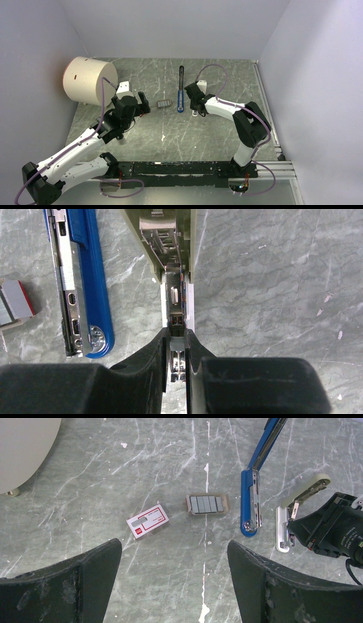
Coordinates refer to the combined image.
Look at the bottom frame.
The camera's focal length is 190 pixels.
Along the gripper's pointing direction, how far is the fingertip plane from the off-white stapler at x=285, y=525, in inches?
Roughly 6.9 in
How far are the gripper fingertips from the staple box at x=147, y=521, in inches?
Roughly 7.5 in
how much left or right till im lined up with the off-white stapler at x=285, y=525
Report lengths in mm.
237 mm right
